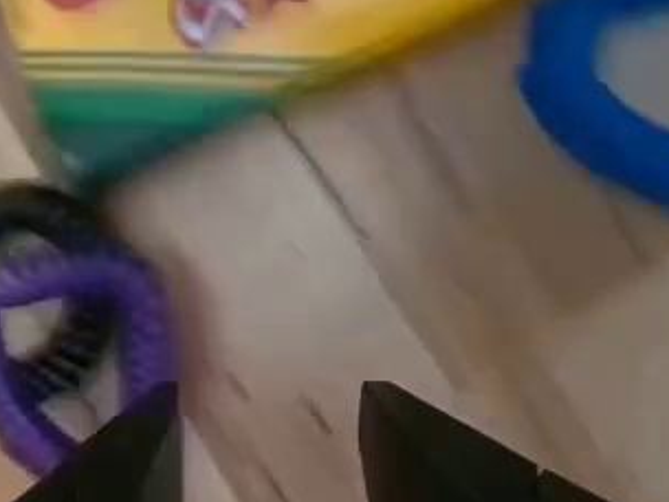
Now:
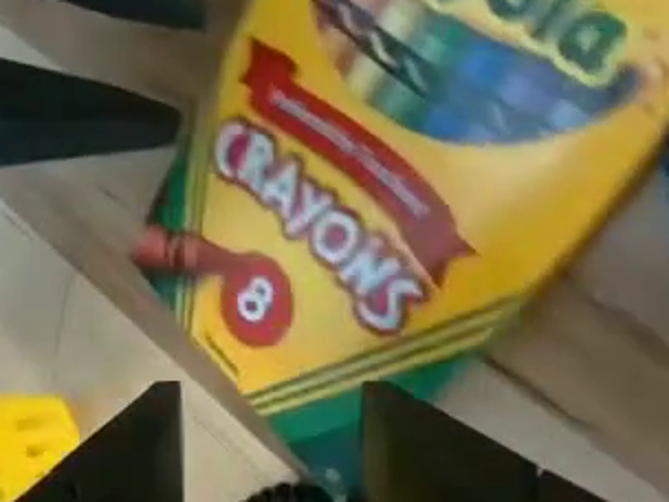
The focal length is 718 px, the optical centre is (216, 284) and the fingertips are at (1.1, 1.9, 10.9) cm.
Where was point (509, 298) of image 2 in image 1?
[317, 59]
